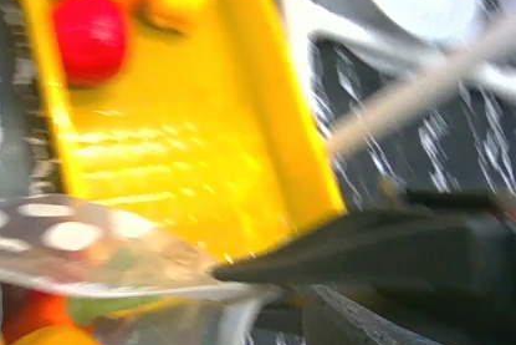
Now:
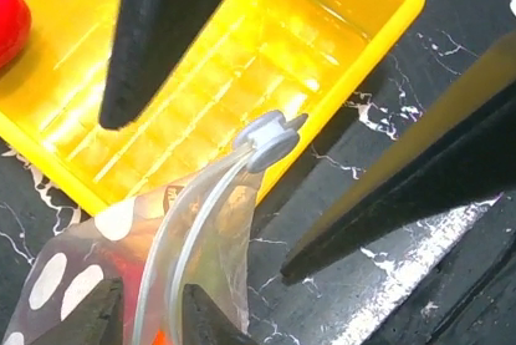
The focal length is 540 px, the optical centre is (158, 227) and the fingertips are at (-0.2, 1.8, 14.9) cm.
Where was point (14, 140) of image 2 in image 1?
[64, 137]
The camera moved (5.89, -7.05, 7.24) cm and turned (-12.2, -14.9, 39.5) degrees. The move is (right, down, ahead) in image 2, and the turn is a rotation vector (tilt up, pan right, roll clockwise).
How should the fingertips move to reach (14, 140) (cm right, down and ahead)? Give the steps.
Match in image 1: (64, 137)
Lens distortion: small
With the camera's turn undone = (64, 137) rotated by (12.2, 14.9, -39.5) degrees = (118, 62)
Disparity in x = 118 - 14 = 104 px
Pixels from centre = 118 - 158 = -40 px
Depth = (focal length × move right - pixels from centre × move ahead) / disparity = (540 × 5.89 - (-40) × 7.24) / 104 = (3180.6 - (-289.6)) / 104 = 3470.2 / 104 = 33.4 cm
Right of the camera = (x - centre x) × depth / focal length = (14 - 158) × 33.4 / 540 = -8.9 cm
Down from the camera = (y - centre y) × depth / focal length = (140 - 227) × 33.4 / 540 = -5.4 cm
From the fingertips = (right, down, depth) - fingertips = (-8.9, -5.4, 33.4) - (-0.2, 1.8, 14.9) = (-8.7, -7.2, 18.5) cm
Between the fingers? no
